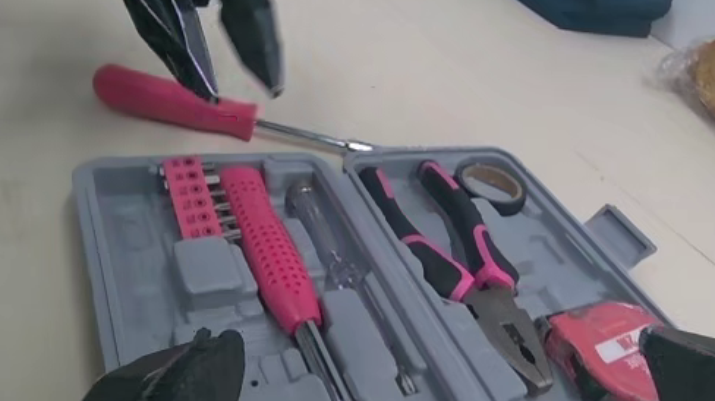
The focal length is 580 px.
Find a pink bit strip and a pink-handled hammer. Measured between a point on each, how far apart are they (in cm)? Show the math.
Pink bit strip: at (185, 185), depth: about 26.0 cm
Pink-handled hammer: at (280, 249), depth: about 24.4 cm
Offset in the image plane: about 5.6 cm
Depth offset = 26.0 - 24.4 = 1.6 cm
Straight-line distance = sqrt(offset in the image plane^2 + depth offset^2) = sqrt(5.6^2 + 1.6^2) = 5.8 cm
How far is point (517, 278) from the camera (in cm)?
28.1
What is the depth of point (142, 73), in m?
0.310
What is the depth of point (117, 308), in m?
0.206
